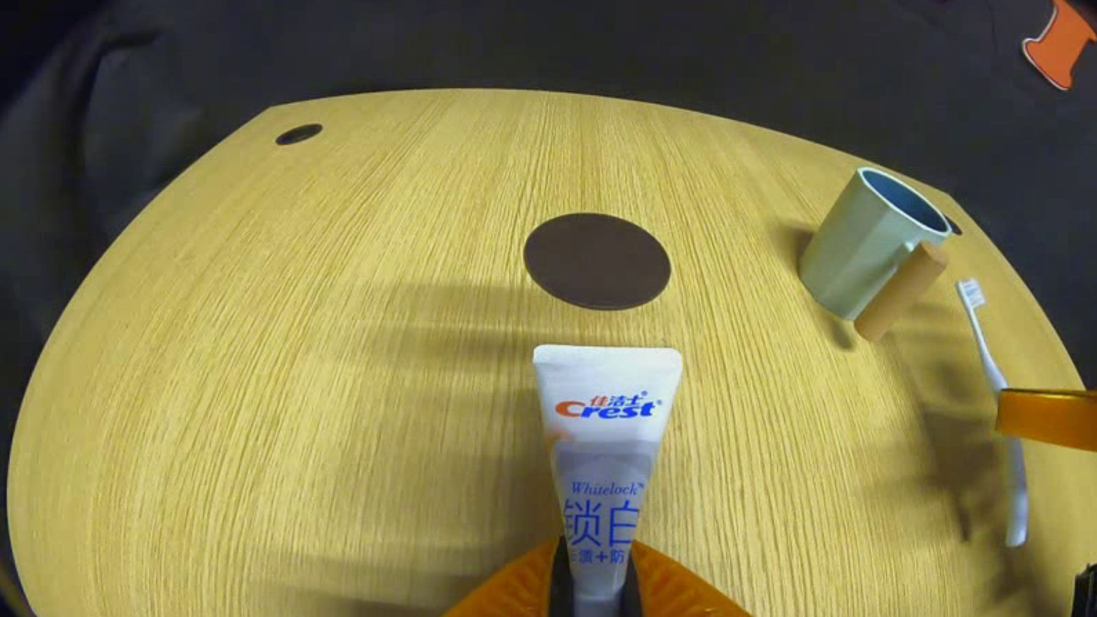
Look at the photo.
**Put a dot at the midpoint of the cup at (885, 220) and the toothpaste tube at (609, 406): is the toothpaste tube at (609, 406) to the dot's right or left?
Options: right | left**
left

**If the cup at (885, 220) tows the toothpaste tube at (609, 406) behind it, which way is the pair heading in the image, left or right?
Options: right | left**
right

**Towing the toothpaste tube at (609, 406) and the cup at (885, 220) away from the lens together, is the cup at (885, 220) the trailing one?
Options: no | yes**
no

